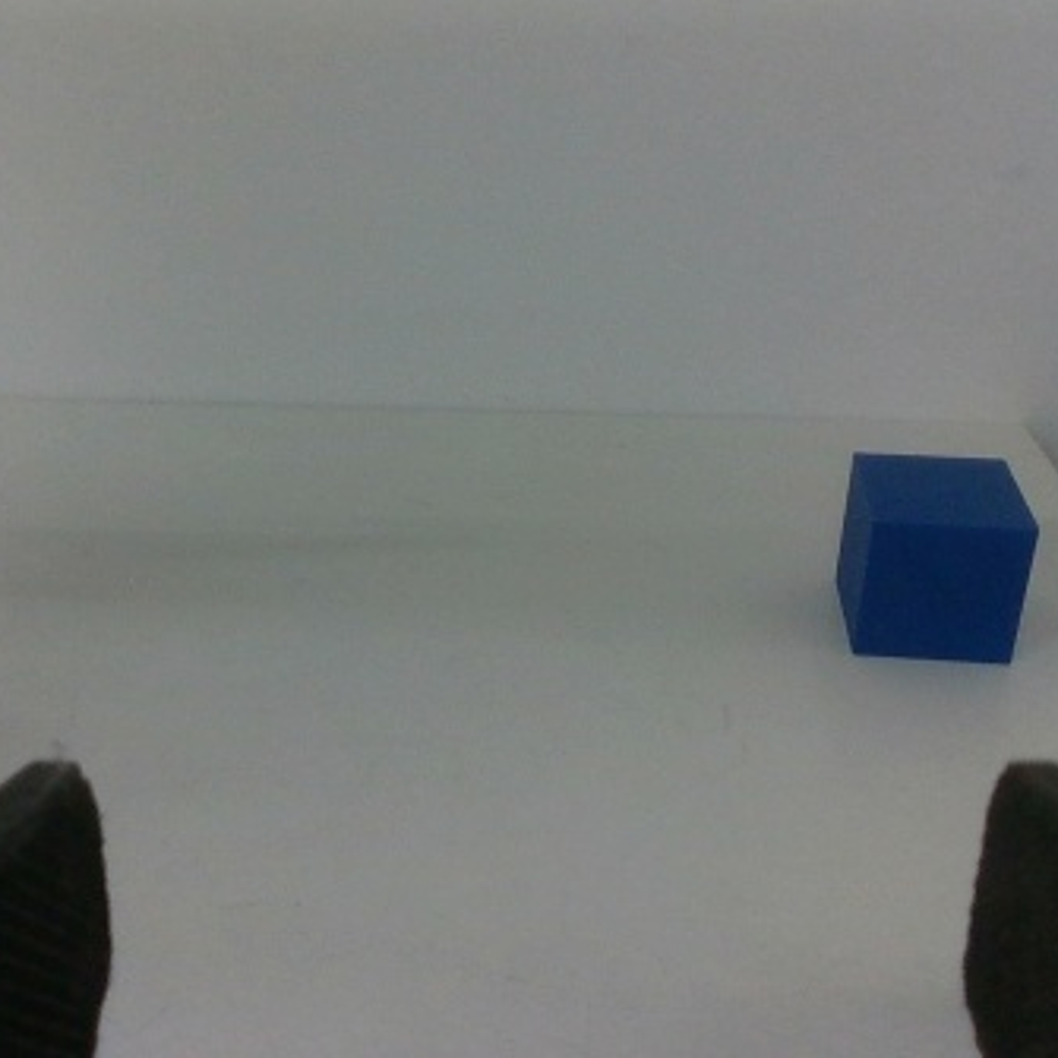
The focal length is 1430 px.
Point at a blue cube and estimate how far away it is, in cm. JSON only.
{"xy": [939, 519], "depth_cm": 45.1}
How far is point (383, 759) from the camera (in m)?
0.424
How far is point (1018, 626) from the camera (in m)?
0.499
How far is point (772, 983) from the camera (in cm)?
35.1
